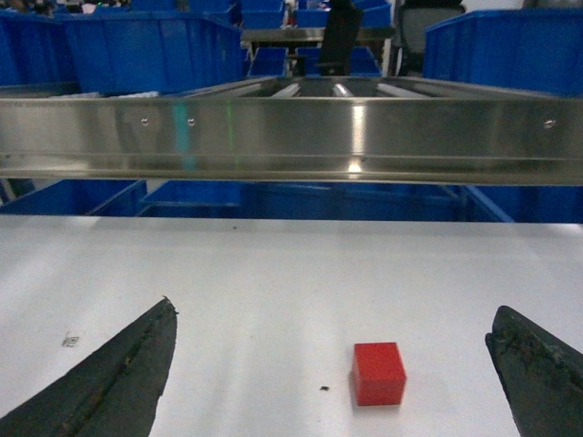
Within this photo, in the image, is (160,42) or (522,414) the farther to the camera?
(160,42)

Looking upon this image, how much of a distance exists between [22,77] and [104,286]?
2.444ft

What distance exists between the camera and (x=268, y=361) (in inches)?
13.28

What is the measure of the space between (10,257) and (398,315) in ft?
1.593

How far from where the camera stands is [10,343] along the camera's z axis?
0.366m

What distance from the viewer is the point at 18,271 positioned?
464 mm

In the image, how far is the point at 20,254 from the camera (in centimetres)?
49.6

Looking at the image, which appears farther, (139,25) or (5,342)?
(139,25)

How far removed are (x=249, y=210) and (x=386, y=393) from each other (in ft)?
1.944

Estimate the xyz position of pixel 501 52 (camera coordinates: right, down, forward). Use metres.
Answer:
(0.469, -0.372, 0.842)

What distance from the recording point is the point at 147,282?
439 mm

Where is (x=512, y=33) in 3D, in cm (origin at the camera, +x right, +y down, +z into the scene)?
(48.2, -40.4, 82.2)

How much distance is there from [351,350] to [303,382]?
0.056 m

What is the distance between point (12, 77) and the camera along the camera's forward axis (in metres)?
0.875

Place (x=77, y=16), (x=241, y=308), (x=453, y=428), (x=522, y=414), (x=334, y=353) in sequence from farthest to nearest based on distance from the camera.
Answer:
(x=77, y=16) → (x=241, y=308) → (x=334, y=353) → (x=453, y=428) → (x=522, y=414)

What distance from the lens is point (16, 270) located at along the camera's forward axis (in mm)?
466

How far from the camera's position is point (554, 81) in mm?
845

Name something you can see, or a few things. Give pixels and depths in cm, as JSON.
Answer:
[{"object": "magnetic block", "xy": [378, 373], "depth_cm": 28.3}, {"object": "small marker", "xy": [70, 340], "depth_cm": 36.6}]
